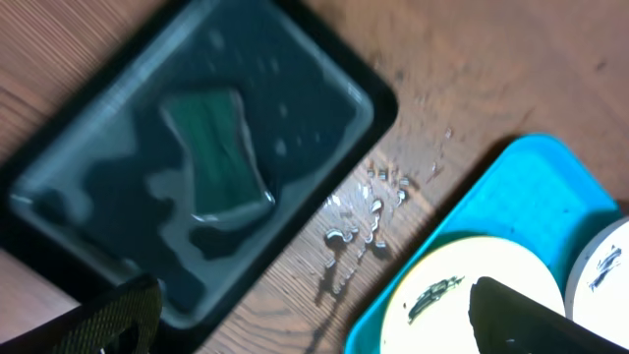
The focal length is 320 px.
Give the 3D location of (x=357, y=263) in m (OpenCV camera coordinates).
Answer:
(0.038, 0.077, 0.289)

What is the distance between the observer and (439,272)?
11.73 inches

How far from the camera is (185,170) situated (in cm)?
25.6

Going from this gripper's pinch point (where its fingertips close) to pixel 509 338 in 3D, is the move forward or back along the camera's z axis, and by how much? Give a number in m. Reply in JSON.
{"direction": "back", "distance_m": 0.017}

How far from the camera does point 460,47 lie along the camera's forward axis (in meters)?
0.299

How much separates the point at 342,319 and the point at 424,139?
0.181 meters

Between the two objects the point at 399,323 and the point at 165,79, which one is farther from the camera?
the point at 399,323

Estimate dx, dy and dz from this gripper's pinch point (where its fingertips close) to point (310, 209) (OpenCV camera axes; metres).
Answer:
(-0.004, -0.006, 0.180)

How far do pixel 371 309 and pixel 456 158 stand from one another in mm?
160

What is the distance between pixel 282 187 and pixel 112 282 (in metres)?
0.153

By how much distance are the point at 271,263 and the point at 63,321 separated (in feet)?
0.698

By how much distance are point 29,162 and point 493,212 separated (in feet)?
1.297

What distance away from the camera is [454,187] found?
11.97 inches

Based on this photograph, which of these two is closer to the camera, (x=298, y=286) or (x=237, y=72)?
(x=237, y=72)

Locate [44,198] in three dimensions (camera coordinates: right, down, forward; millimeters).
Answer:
(-204, 15, 237)

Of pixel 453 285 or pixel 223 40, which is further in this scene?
pixel 453 285

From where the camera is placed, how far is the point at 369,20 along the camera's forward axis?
0.924 feet

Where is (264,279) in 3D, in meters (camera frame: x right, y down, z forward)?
(-0.044, 0.088, 0.275)

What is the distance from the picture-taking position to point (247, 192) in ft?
0.869

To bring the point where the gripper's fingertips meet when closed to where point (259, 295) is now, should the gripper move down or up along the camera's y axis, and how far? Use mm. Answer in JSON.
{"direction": "down", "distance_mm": 68}

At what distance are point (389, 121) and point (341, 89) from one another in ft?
0.168

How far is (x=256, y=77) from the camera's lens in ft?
0.859

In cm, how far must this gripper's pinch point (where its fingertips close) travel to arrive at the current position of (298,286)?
19.6

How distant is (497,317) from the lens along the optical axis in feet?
0.267

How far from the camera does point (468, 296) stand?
1.002 feet
